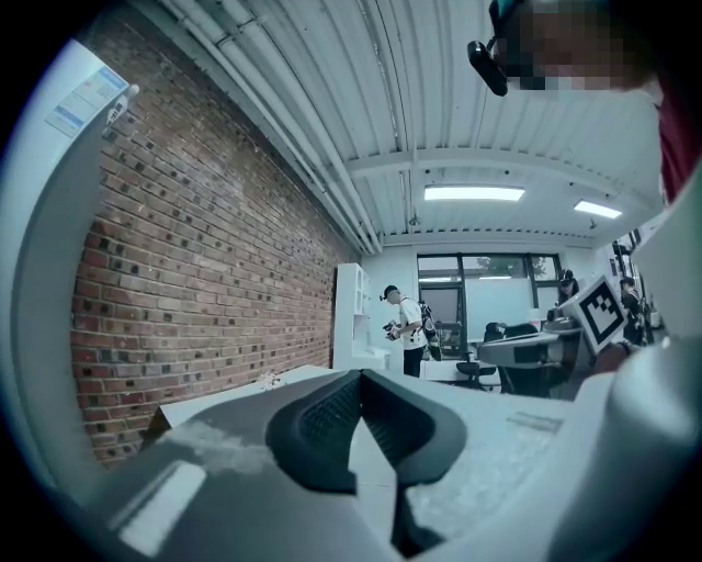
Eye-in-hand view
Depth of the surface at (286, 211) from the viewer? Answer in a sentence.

In camera coordinates, the surface at (286, 211) has a depth of 1.29 meters.

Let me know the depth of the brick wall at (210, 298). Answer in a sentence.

From the viewpoint of this photo, the brick wall at (210, 298) is 0.70 meters away.

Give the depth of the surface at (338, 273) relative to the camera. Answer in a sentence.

The surface at (338, 273) is at a depth of 2.08 meters.

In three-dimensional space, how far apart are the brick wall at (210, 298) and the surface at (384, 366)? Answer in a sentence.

Going straight from the brick wall at (210, 298) to the surface at (384, 366) covers 1.88 meters.

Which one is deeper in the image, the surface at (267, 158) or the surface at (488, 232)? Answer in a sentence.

Ranking the surface at (488, 232) and the surface at (267, 158) by depth, the farther comes out as the surface at (488, 232).

